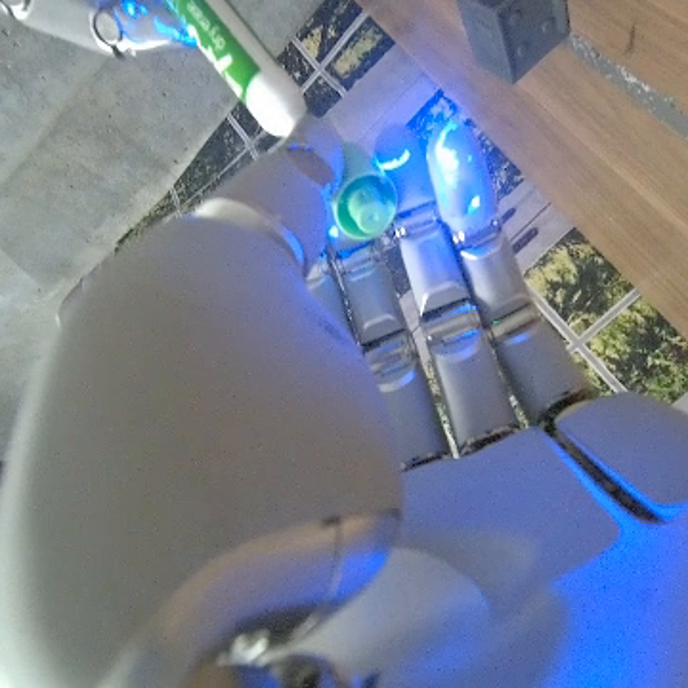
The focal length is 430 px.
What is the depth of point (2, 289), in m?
0.910
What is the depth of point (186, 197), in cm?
89.5
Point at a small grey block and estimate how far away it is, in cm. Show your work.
Location: (518, 29)
Endpoints: (469, 41), (560, 41)
Size in pixels = 560 − 469 = 91 px
Actual size ≈ 6.9 cm
Depth = focal length × actual size ÷ size in pixels = 430 × 6.9 ÷ 91 = 32.6 cm
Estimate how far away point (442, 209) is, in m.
0.123
